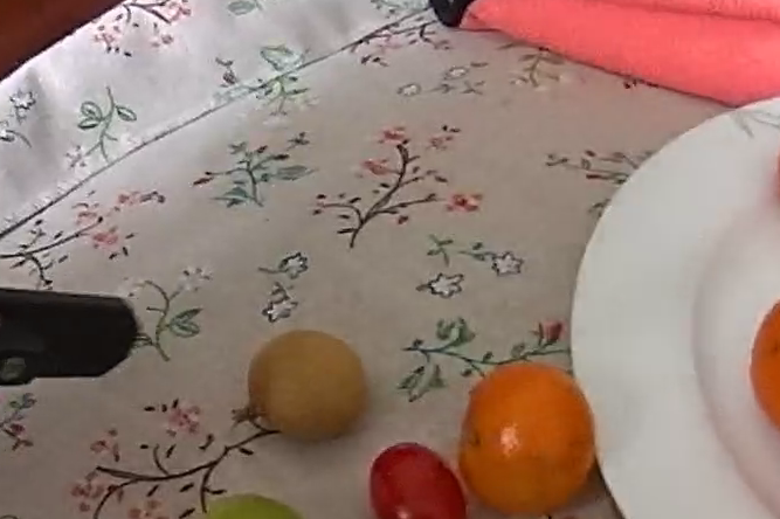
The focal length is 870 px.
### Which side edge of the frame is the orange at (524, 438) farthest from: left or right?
Left.

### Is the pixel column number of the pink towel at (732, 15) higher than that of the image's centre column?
Yes.

